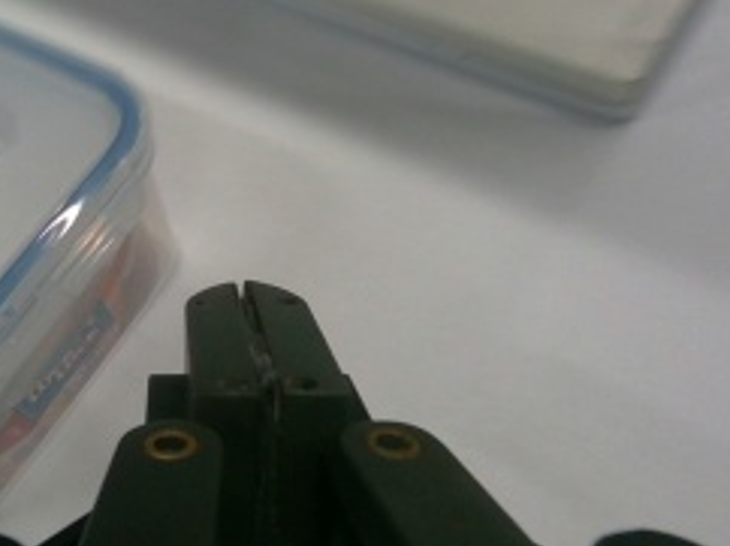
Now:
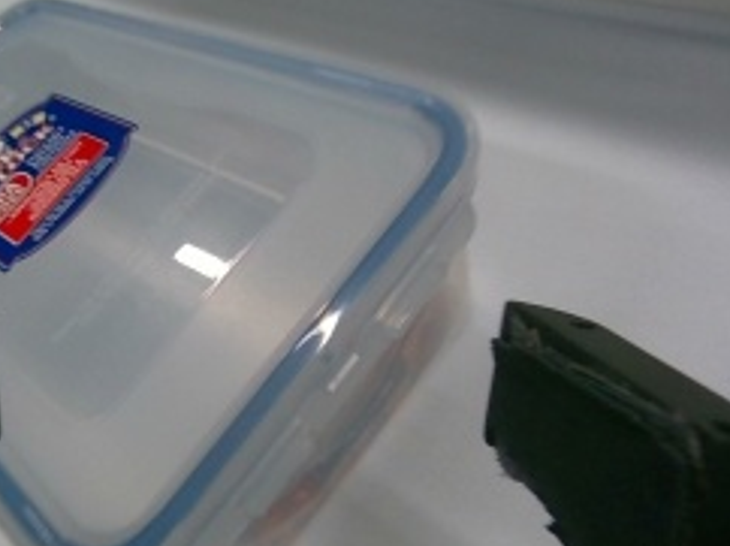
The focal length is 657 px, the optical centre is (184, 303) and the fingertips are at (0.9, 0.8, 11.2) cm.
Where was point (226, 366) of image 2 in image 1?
out of view
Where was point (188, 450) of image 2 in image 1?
out of view
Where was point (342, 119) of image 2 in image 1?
[43, 95]
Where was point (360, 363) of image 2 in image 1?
[41, 316]
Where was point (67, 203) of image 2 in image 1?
out of view
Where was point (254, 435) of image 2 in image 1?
out of view
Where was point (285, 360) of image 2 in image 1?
out of view
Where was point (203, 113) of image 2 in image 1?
out of view
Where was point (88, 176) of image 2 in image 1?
out of view
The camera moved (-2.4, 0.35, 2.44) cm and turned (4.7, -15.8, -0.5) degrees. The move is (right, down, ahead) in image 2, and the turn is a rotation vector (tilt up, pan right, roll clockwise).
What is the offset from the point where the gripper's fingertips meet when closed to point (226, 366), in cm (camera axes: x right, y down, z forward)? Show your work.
In image 1: out of view, so can't triangulate
Depth ≈ 12.4 cm
Right of the camera = (x − centre x) × depth ÷ focal length = (226 − 184) × 12.4 ÷ 657 = 0.8 cm
Down from the camera = (y − centre y) × depth ÷ focal length = (366 − 303) × 12.4 ÷ 657 = 1.2 cm
From the fingertips = (right, down, depth) − fingertips = (0.8, 1.2, 12.4) − (0.9, 0.8, 11.2) = (-0.1, 0.4, 1.2) cm
Between the fingers? maybe
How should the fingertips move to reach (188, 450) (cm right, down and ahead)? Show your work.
In image 1: out of view, so can't triangulate
Depth ≈ 11.9 cm
Right of the camera = (x − centre x) × depth ÷ focal length = (188 − 184) × 11.9 ÷ 657 = 0.1 cm
Down from the camera = (y − centre y) × depth ÷ focal length = (450 − 303) × 11.9 ÷ 657 = 2.7 cm
From the fingertips = (right, down, depth) − fingertips = (0.1, 2.7, 11.9) − (0.9, 0.8, 11.2) = (-0.8, 1.9, 0.7) cm
Between the fingers? no
